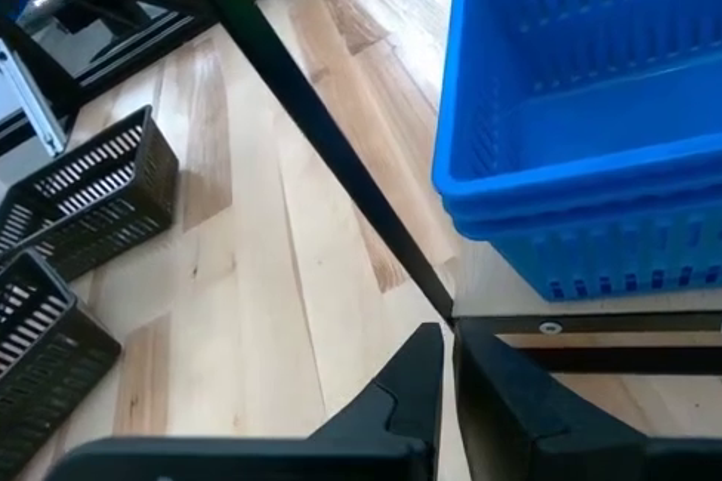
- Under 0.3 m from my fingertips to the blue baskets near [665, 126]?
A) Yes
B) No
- A) Yes
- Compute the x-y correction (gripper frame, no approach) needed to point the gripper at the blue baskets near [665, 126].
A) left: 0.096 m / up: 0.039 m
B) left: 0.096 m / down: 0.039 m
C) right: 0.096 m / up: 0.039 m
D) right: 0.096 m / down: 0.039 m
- C) right: 0.096 m / up: 0.039 m
